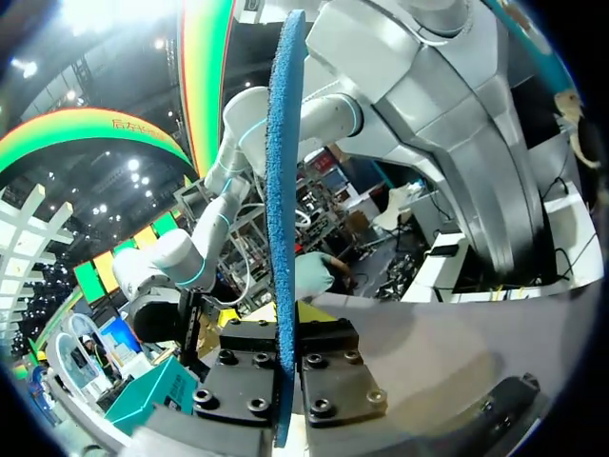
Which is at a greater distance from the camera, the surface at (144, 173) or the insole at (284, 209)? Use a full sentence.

Comparing how far the surface at (144, 173) and the insole at (284, 209) are from the camera, the farther is the surface at (144, 173).

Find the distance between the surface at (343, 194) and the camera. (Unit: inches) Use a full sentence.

The surface at (343, 194) lies at roughly 197.1 inches from the camera.

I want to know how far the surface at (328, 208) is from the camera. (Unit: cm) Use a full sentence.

Relative to the camera, the surface at (328, 208) sits at a depth of 297.4 centimetres.

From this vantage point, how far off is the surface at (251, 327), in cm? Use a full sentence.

The surface at (251, 327) appears at a camera distance of 8.1 centimetres.

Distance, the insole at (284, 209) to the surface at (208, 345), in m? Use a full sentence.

The estimated distance from the surface at (208, 345) to the insole at (284, 209) is 3.135 metres.

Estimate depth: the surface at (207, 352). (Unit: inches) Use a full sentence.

The surface at (207, 352) appears at a camera distance of 85.2 inches.

